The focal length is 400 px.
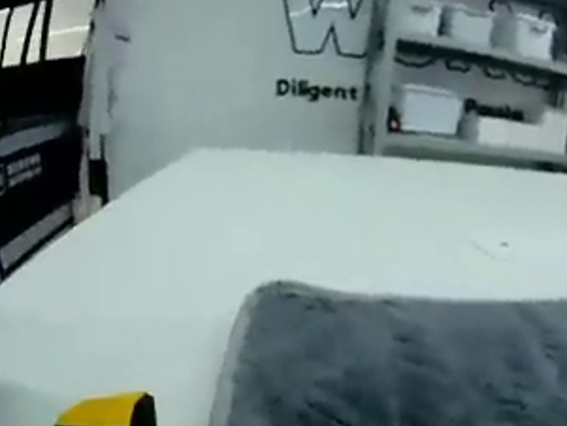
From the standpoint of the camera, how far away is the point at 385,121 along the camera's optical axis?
1.971m

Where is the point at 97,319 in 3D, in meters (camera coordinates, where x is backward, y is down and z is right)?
(-0.248, 0.069, -0.132)

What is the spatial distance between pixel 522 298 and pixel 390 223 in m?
0.206

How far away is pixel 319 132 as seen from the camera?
257.2 centimetres

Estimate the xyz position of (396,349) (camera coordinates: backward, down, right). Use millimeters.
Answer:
(-204, 75, 60)

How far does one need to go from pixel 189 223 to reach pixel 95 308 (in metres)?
0.191

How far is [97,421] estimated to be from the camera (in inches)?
3.11

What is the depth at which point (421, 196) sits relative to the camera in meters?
0.596

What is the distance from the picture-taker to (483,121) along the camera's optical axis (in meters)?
2.101

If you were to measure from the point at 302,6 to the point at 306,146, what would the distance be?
0.925 meters

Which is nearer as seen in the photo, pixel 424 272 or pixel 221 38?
pixel 424 272

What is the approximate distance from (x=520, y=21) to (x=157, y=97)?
221.6 cm

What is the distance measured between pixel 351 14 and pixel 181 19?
1090 millimetres

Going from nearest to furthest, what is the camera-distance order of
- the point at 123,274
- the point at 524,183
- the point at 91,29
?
the point at 123,274
the point at 524,183
the point at 91,29

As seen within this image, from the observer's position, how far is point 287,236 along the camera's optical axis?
16.15 inches

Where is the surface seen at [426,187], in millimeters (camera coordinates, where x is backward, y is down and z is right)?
(-658, -45, 245)

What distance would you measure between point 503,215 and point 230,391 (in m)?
0.484

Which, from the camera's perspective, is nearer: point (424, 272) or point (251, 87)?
point (424, 272)

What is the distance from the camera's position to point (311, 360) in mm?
194

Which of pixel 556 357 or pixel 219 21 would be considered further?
pixel 219 21

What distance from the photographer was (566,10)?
2137 millimetres

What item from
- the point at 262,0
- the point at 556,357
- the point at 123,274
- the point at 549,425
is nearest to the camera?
the point at 549,425

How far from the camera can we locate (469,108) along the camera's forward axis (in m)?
2.493
